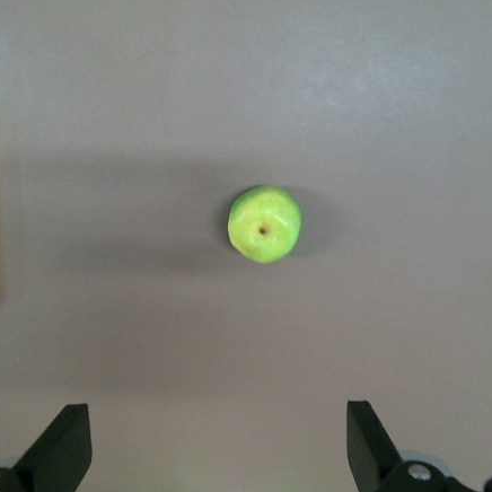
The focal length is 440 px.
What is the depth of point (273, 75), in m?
0.459
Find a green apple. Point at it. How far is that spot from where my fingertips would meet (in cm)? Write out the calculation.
Where the fingertips would meet: at (219, 410), depth ≈ 16.4 cm
Green apple: at (265, 220), depth ≈ 43.9 cm
Forward = object depth − fingertip depth = 43.9 − 16.4 = 27.5 cm
Right of the fingertips ≈ 2.9 cm
Down from the fingertips ≈ -9.0 cm
Distance = √(forward² + right² + down²) = √(27.5² + 2.9² + (-9.0)²) = 29.1 cm
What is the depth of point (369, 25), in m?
0.438
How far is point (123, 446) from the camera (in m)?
0.617
